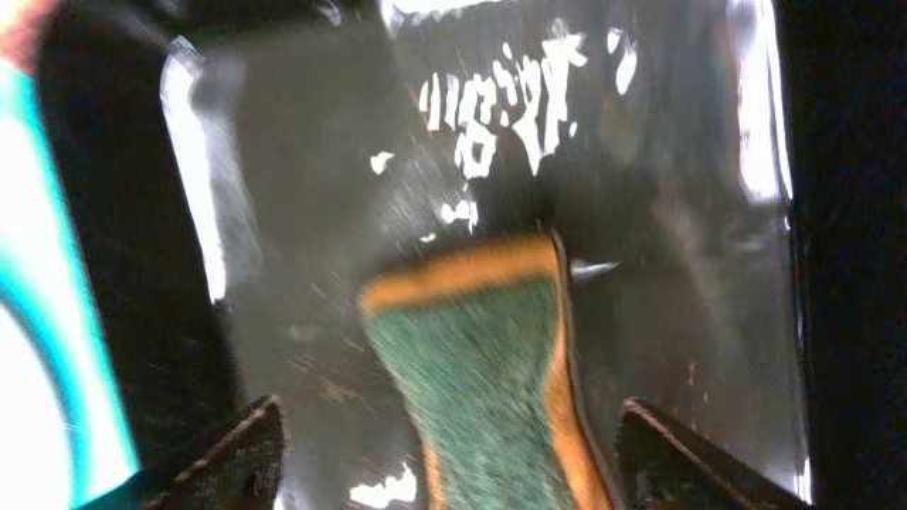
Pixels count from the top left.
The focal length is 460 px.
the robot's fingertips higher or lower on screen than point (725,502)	higher
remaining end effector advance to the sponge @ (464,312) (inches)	1.3
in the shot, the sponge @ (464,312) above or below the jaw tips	above
